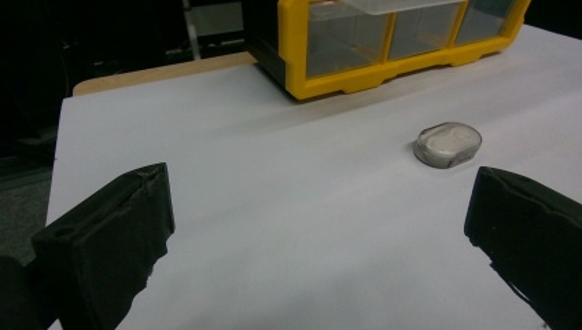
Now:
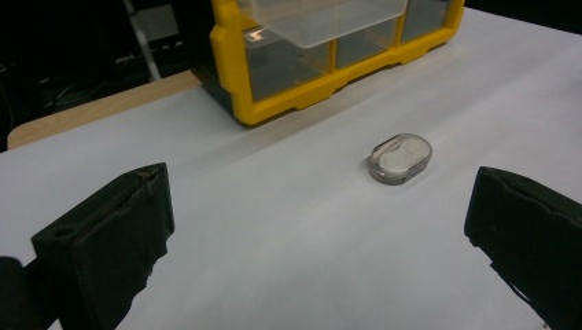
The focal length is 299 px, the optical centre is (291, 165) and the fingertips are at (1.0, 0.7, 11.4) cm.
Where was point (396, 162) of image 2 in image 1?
[444, 145]
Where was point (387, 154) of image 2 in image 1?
[435, 137]
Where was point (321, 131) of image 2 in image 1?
[368, 114]
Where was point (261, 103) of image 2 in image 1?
[312, 80]
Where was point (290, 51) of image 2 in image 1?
[342, 41]
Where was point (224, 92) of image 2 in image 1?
[279, 63]
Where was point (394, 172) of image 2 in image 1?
[441, 154]
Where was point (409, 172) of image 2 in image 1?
[457, 157]
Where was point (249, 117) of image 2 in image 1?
[299, 91]
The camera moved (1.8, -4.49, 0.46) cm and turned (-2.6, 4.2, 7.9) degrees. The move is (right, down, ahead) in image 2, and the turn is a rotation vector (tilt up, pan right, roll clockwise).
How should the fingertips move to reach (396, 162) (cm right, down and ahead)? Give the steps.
In image 1: (444, 145)
Lens distortion: small
With the camera's turn undone = (444, 145) rotated by (2.6, -4.2, -7.9) degrees = (413, 113)
Disparity in y = 113 − 162 = -49 px
Pixels from centre = 113 − 165 = -52 px
Depth = (focal length × move down − pixels from centre × move ahead) / disparity = (299 × (-4.49) − (-52) × 0.46) / (-49) = (-1342.51 − (-23.92)) / (-49) = -1318.59 / (-49) = 26.9 cm
Right of the camera = (x − centre x) × depth / focal length = (396 − 291) × 26.9 / 299 = 9.4 cm
Down from the camera = (y − centre y) × depth / focal length = (162 − 165) × 26.9 / 299 = -0.3 cm
From the fingertips = (right, down, depth) − fingertips = (9.4, -0.3, 26.9) − (1.0, 0.7, 11.4) = (8.4, -1.0, 15.5) cm
Between the fingers? no
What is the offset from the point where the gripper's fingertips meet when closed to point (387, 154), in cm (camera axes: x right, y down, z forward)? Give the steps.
In image 1: (435, 137)
Lens distortion: small
With the camera's turn undone = (435, 137) rotated by (2.6, -4.2, -7.9) degrees = (404, 107)
Disparity in y = 107 − 154 = -47 px
Pixels from centre = 107 − 165 = -58 px
Depth = (focal length × move down − pixels from centre × move ahead) / disparity = (299 × (-4.49) − (-58) × 0.46) / (-47) = (-1342.51 − (-26.68)) / (-47) = -1315.83 / (-47) = 28.0 cm
Right of the camera = (x − centre x) × depth / focal length = (387 − 291) × 28.0 / 299 = 9.0 cm
Down from the camera = (y − centre y) × depth / focal length = (154 − 165) × 28.0 / 299 = -1.0 cm
From the fingertips = (right, down, depth) − fingertips = (9.0, -1.0, 28.0) − (1.0, 0.7, 11.4) = (8.0, -1.7, 16.6) cm
Between the fingers? no
